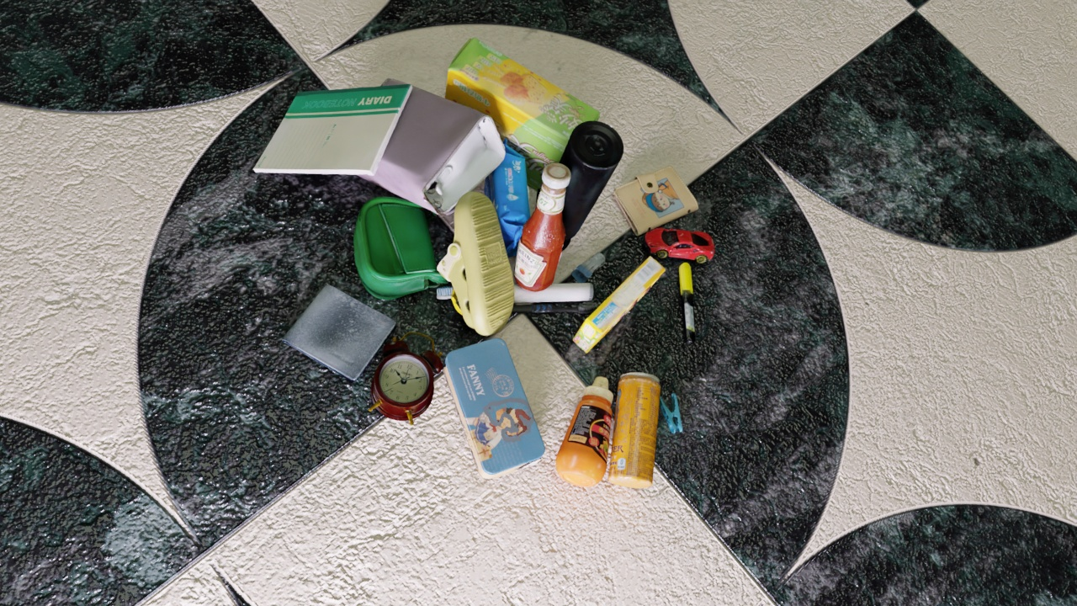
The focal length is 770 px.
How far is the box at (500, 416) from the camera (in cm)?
100.4
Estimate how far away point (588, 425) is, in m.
0.985
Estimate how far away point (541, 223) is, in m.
0.973
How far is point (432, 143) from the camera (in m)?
1.009
